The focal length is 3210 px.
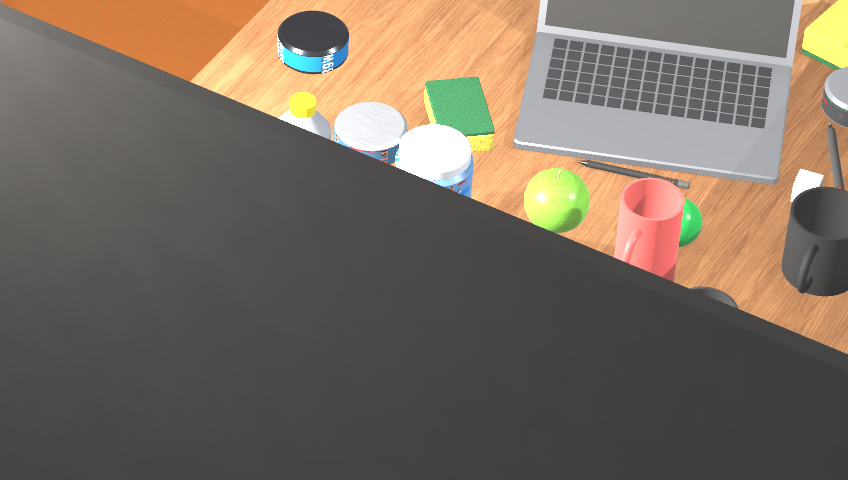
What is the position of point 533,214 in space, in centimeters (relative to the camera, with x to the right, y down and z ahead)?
(12.3, -2.9, 360.4)

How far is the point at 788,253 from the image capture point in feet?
11.728

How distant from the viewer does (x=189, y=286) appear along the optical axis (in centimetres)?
330.5

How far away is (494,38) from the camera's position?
3882 mm

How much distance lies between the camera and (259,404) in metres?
3.364

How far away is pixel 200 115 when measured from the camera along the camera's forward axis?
123.46 inches

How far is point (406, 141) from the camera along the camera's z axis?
3.542 m

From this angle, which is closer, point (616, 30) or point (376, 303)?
point (376, 303)

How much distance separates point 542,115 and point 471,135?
104mm

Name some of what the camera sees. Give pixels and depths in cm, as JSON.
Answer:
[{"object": "can", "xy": [313, 42], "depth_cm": 380.6}, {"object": "sponge", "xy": [461, 109], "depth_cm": 373.5}]

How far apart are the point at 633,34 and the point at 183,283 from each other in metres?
0.801

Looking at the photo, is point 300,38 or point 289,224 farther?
point 300,38

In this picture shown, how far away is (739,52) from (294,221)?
2.895ft

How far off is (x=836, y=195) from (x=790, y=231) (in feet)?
0.243

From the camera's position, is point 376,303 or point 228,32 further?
point 228,32

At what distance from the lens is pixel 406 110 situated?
3.778m

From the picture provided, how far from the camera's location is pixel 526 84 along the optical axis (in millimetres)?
3804

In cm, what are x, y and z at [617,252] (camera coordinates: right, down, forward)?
(21.4, 1.4, 355.5)
